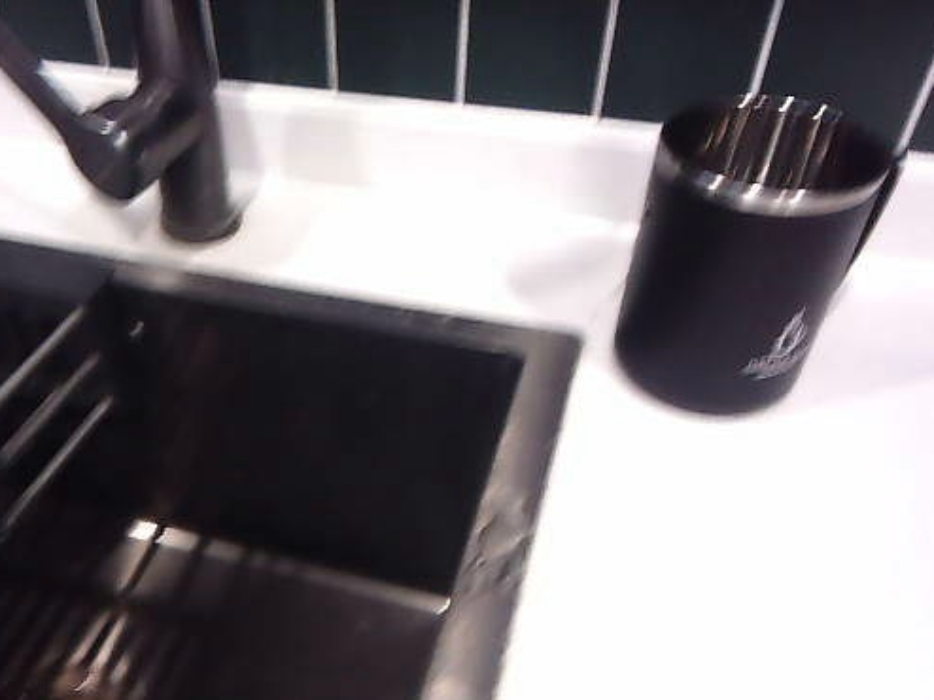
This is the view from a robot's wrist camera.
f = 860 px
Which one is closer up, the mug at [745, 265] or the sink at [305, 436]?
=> The mug.
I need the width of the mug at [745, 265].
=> 8.3 centimetres.
